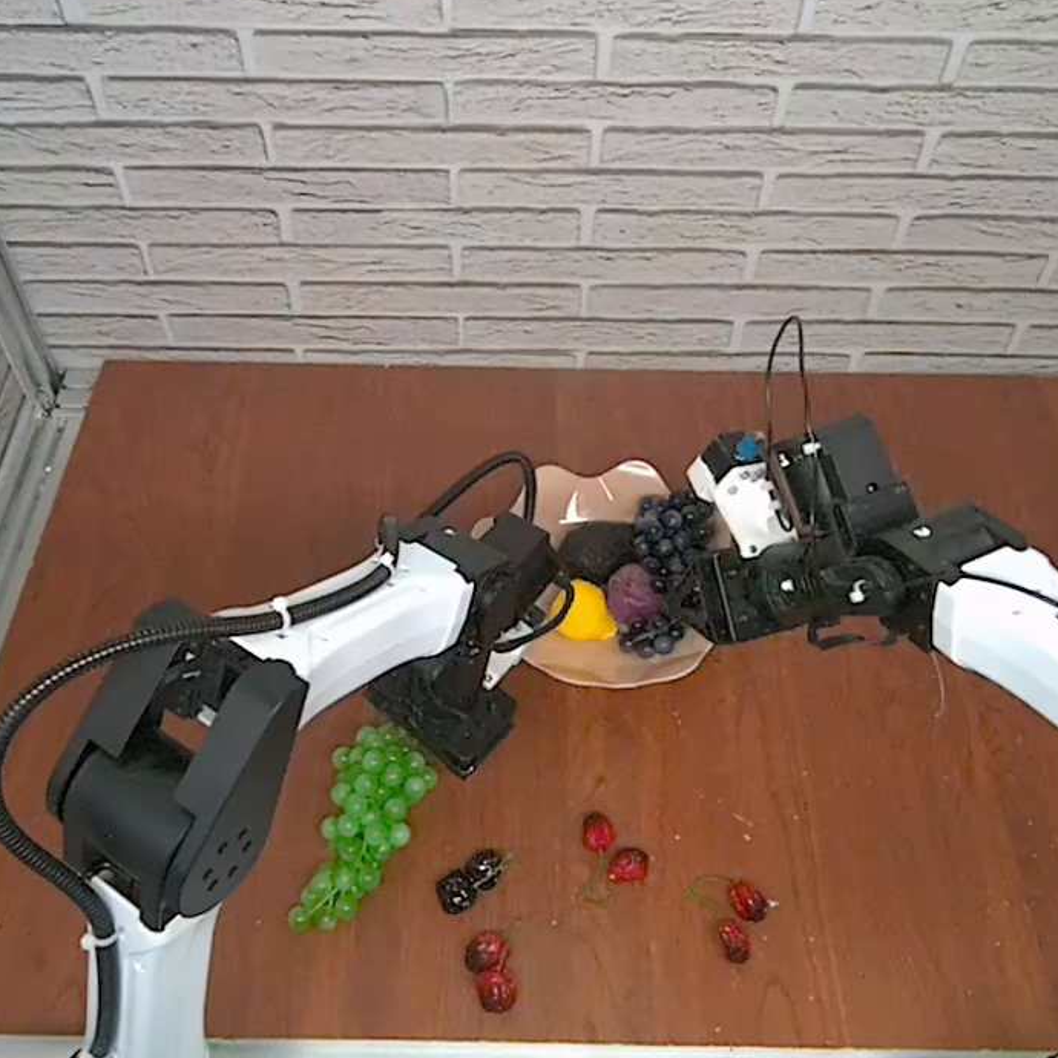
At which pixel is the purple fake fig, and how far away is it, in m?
(632, 592), 1.001 m
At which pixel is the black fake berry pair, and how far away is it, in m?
(457, 890), 0.860 m
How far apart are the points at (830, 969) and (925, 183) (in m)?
0.74
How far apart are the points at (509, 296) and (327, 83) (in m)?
0.29
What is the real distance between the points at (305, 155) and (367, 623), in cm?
62.1
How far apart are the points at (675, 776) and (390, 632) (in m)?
0.41
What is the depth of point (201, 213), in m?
1.12
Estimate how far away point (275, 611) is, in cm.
55.8
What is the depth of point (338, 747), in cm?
90.8
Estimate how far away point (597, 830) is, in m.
0.90
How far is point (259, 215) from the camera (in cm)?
112.4
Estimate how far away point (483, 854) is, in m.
0.89
